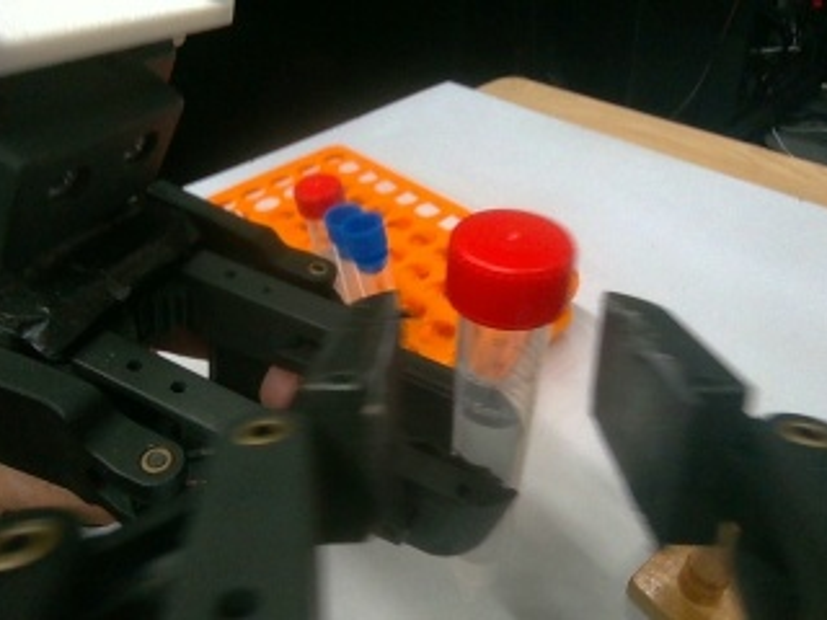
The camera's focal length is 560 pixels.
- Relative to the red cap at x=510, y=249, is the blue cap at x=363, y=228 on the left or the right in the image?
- Left.
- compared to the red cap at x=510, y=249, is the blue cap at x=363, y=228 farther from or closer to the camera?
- Farther.
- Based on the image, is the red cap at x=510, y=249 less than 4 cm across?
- Yes.
